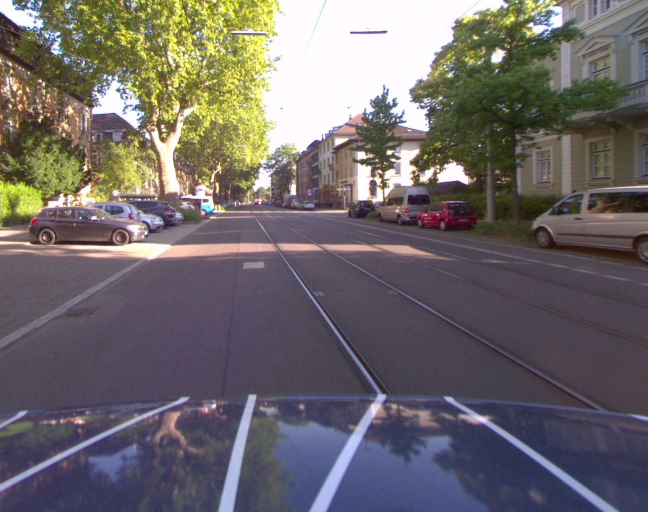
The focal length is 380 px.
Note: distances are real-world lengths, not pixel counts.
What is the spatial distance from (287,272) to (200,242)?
786 centimetres

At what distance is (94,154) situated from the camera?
123ft

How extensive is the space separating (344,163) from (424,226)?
3910cm

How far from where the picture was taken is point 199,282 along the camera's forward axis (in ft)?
25.9

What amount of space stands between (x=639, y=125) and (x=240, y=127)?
40.5m

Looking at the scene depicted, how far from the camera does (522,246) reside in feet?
50.2

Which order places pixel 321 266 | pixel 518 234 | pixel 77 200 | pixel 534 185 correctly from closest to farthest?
pixel 321 266 < pixel 518 234 < pixel 534 185 < pixel 77 200

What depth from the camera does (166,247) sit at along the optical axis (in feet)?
45.3

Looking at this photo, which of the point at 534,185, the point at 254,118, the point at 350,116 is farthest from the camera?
the point at 350,116

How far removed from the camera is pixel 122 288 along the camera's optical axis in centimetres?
755

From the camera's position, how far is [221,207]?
55973mm

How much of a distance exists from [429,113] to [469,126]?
13.1 m

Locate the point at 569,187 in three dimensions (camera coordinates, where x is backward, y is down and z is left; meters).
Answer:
(-21.56, -3.63, -11.96)

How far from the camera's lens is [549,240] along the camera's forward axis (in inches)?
538

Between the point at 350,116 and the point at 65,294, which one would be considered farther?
the point at 350,116

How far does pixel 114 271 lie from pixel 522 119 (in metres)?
17.2

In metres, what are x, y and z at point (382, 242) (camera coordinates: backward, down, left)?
(-15.19, -0.58, -2.06)

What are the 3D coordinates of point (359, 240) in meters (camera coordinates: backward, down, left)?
(-15.51, -0.65, -1.23)

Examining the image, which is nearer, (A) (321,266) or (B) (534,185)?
(A) (321,266)

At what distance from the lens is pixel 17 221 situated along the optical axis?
1900 cm

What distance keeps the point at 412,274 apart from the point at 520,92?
8606 mm

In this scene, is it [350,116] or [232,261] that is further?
[350,116]

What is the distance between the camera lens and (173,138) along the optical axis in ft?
81.7
